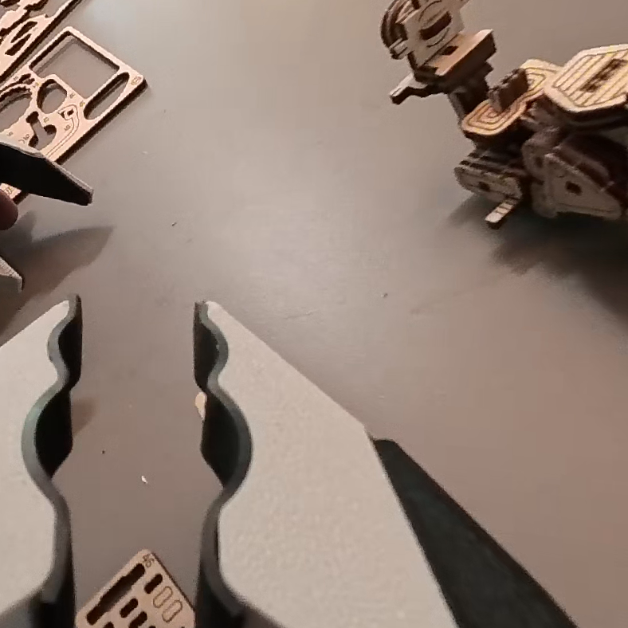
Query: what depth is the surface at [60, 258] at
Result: 9.6in
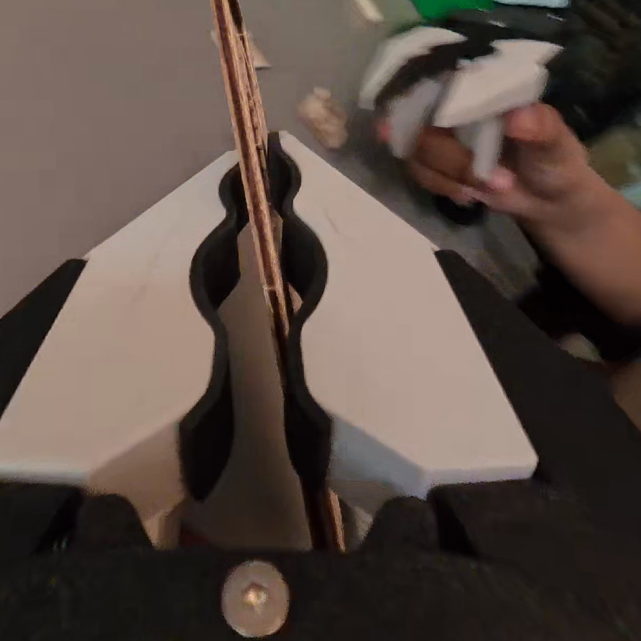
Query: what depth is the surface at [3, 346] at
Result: 3.1in
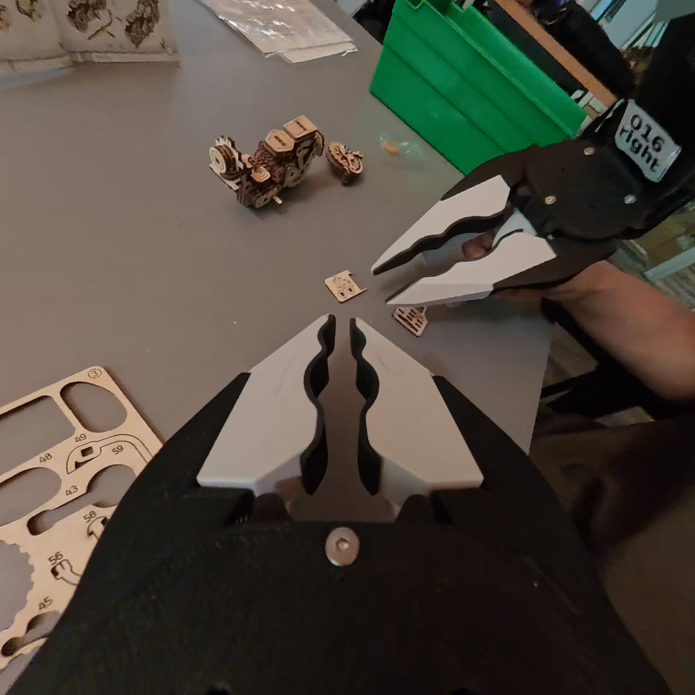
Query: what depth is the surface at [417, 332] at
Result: 9.3in
